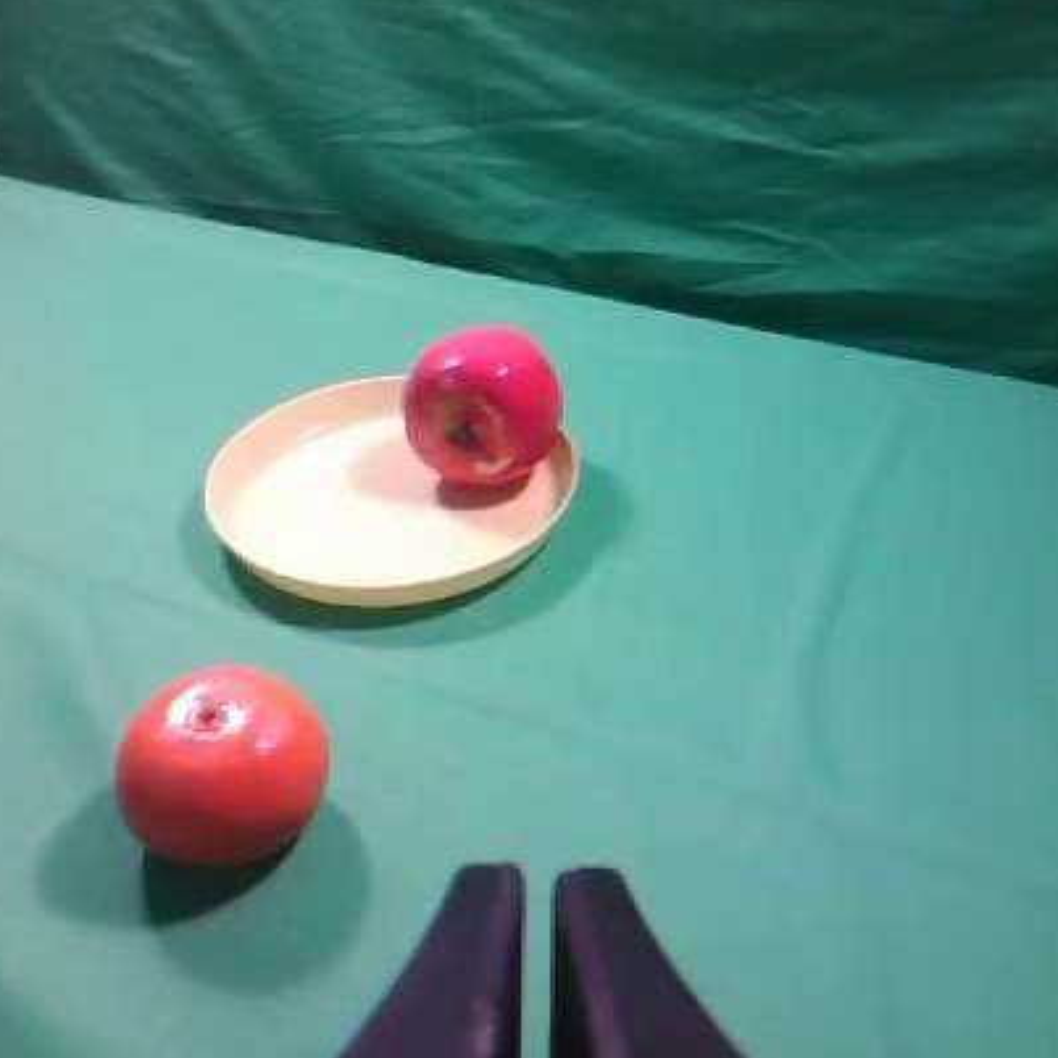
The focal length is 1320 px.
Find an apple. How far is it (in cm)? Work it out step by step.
Location: (480, 401)
Edges: (484, 327), (484, 493)
Apparent size = 493 - 327 = 166 px
Physical size ≈ 8.4 cm
Distance = focal length * physical size / apparent size = 1320 * 8.4 / 166 = 66.8 cm
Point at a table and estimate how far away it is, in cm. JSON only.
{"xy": [1004, 667], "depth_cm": 56.7}
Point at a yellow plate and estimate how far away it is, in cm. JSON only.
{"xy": [319, 527], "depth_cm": 65.2}
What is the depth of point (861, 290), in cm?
79.5
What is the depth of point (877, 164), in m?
0.749
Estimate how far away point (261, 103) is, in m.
0.915
